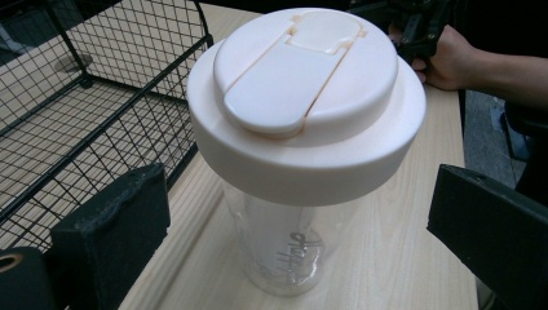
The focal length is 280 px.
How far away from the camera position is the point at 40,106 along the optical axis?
33.7cm

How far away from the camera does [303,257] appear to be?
5.68 inches

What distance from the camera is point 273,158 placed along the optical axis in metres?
0.078

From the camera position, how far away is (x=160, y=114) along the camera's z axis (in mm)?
333

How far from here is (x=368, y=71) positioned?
88mm

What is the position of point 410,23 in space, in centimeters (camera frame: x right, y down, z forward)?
(13.9, -13.5, 28.5)

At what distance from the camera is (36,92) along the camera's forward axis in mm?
357

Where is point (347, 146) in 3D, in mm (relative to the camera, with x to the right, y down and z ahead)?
(21, -2, 81)

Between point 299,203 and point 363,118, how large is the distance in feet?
0.107

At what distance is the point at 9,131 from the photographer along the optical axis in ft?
1.026

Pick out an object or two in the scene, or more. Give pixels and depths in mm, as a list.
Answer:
- broad cream lid (304, 97): 79 mm

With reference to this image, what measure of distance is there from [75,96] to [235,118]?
0.373 meters

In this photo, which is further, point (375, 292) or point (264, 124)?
point (375, 292)

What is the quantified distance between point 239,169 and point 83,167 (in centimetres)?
26.6

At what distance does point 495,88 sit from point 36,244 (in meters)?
0.512

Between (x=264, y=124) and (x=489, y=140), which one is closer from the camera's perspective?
(x=264, y=124)

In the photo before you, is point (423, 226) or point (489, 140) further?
point (489, 140)

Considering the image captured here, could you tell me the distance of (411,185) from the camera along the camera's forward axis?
0.273 m
